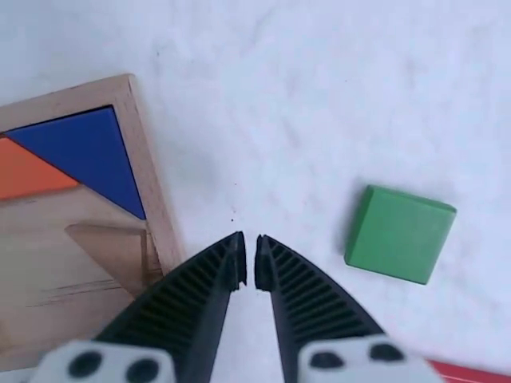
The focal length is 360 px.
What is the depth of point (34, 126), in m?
0.144
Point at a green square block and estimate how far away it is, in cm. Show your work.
Location: (399, 232)
Edge pixels: (387, 275), (409, 193)
Span in pixels = sqrt((409 - 387)^2 + (275 - 193)^2) = 85 px
Real span: about 3.6 cm
Distance = focal length * real span / span in pixels = 360 * 3.6 / 85 = 15.2 cm
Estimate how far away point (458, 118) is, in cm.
14.4
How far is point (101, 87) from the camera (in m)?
0.139
